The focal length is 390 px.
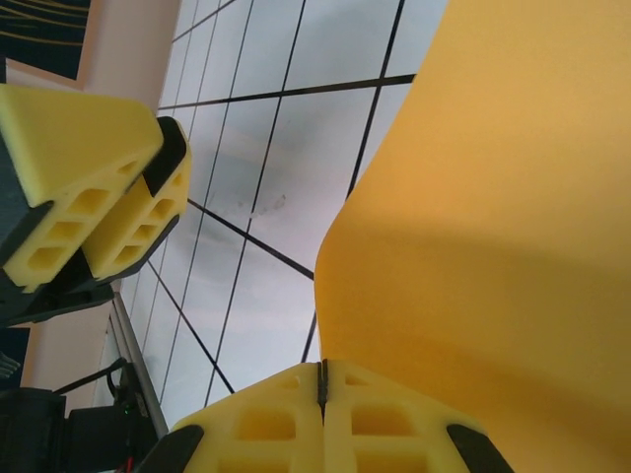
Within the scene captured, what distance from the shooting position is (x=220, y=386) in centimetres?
27.7

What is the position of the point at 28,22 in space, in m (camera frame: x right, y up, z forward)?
(-0.391, 0.298, 0.527)

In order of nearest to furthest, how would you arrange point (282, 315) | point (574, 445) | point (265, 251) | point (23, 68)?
point (574, 445), point (282, 315), point (265, 251), point (23, 68)

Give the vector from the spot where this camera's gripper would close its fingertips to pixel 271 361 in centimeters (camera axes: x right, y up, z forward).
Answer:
(-2.7, -3.6, 13.3)

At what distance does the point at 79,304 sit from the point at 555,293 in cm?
16.9

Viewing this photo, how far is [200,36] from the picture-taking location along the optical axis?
0.454 metres

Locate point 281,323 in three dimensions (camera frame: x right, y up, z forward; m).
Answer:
(-0.019, -0.047, 0.223)

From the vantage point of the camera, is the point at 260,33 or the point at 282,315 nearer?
the point at 282,315

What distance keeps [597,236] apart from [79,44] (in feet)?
2.227

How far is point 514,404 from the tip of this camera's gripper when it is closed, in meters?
0.056

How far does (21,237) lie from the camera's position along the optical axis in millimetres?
101

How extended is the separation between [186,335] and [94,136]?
274mm

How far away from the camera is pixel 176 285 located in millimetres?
391

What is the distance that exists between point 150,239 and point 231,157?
180 mm

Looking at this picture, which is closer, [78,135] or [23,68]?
[78,135]

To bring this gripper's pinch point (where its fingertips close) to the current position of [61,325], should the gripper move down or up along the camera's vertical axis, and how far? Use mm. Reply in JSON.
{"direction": "down", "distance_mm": 107}

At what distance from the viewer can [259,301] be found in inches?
9.73

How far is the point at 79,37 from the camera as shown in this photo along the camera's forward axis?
556 millimetres

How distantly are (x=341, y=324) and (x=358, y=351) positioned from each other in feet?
0.050

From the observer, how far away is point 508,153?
12.0 centimetres

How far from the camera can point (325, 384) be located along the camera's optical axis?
7.7 cm

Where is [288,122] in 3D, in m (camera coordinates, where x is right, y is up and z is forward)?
(-0.017, 0.076, 0.249)

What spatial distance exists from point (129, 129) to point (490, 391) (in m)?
0.129

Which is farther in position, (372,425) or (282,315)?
(282,315)

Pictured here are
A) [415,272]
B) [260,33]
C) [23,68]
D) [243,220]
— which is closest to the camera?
[415,272]

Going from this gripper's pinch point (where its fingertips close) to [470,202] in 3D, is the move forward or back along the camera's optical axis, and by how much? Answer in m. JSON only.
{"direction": "forward", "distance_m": 0.035}

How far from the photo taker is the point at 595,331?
3.70 inches
